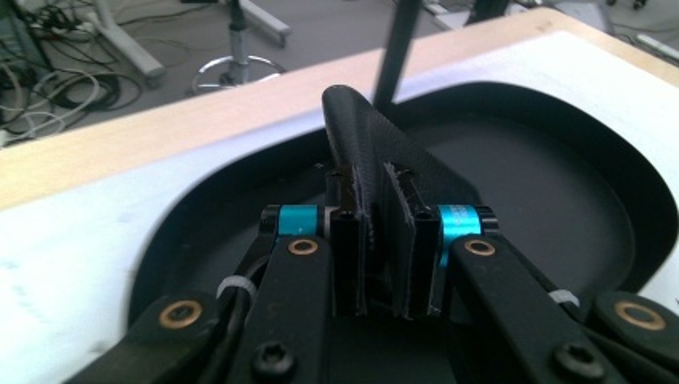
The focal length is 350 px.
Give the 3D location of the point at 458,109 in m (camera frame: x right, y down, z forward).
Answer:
(0.085, -0.057, 0.244)

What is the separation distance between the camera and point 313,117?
9.95 inches

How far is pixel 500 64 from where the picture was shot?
0.359m

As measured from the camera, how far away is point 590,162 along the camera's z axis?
0.772 feet

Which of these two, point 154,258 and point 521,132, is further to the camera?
point 521,132

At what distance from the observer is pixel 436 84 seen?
1.047ft

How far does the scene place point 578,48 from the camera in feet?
1.263

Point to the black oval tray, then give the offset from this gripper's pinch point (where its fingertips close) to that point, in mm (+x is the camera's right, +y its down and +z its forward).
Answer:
(553, 184), offset (132, -11, 116)

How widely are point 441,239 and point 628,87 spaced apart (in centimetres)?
39.1

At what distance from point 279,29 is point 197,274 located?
1410mm

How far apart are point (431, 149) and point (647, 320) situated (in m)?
0.181

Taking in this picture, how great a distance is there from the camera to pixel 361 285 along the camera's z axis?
8.9cm

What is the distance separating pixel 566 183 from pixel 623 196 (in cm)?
3.2

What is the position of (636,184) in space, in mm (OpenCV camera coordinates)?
(185, -4, 213)

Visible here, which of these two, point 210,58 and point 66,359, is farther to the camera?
point 210,58

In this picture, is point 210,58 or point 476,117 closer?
point 476,117

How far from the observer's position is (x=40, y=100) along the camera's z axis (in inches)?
42.50

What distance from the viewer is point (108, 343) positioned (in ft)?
0.454
